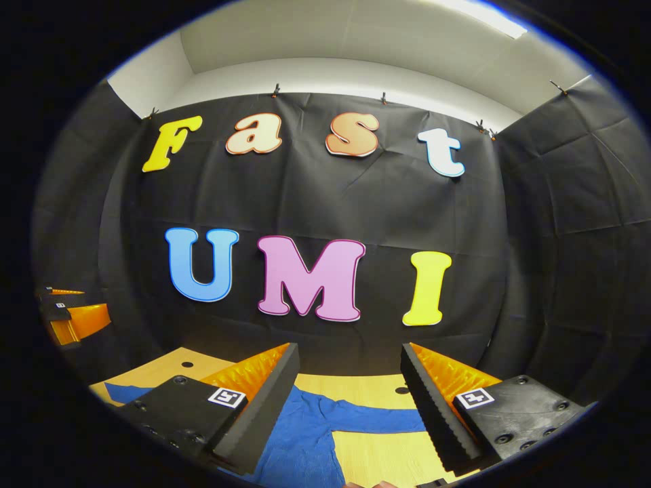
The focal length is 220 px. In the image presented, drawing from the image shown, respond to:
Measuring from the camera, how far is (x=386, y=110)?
78.8cm

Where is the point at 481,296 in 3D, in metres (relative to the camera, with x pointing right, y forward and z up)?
(0.623, 0.692, -0.241)

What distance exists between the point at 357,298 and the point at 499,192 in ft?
2.83

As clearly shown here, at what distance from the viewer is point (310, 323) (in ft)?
2.32

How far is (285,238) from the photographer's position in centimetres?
71.6

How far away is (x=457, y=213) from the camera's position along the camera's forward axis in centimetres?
72.5

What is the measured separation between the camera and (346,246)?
70.1 cm

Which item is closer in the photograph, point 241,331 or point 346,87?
point 241,331

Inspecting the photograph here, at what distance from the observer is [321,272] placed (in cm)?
69.9

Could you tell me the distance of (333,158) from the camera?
0.74 m

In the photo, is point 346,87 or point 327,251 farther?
point 346,87

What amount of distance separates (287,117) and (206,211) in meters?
0.54

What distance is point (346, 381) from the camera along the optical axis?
675 mm

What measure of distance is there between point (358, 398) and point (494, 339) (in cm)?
65.1

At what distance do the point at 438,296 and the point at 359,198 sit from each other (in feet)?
1.61

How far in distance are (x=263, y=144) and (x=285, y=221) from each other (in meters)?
0.38

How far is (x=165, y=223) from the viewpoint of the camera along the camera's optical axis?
71.3 cm

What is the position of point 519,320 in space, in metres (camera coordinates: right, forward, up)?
(0.786, 0.568, -0.359)

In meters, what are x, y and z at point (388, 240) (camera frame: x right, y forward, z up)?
(0.211, 0.711, 0.012)

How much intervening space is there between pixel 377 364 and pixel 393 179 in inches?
31.61

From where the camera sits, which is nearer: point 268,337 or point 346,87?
point 268,337
